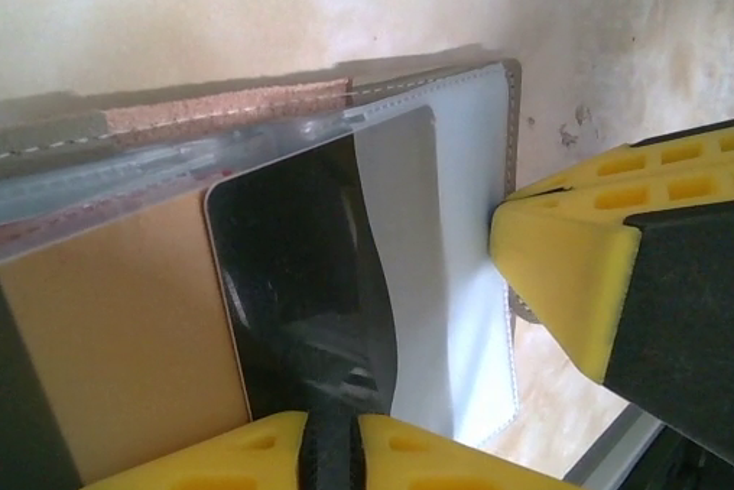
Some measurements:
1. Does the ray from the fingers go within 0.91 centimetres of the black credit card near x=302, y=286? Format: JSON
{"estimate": false}
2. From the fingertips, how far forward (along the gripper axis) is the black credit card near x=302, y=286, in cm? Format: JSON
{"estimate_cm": 1.6}
